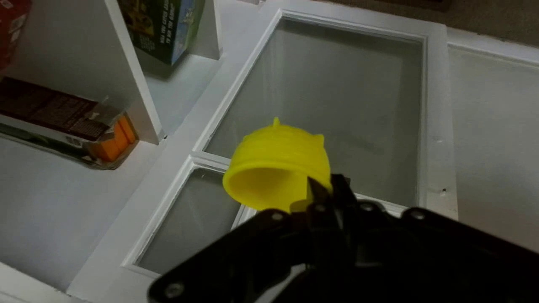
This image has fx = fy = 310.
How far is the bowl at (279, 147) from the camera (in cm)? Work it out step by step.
Physical span: about 5.2 cm
Edges: (234, 151), (332, 189)
Span in pixels = sqrt((332 - 234)^2 + (189 - 151)^2) = 105 px
Depth = focal length * physical span / span in pixels = 310 * 5.2 / 105 = 15.4 cm
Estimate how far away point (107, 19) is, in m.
0.391
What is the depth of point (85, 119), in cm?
51.3
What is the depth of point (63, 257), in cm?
46.4
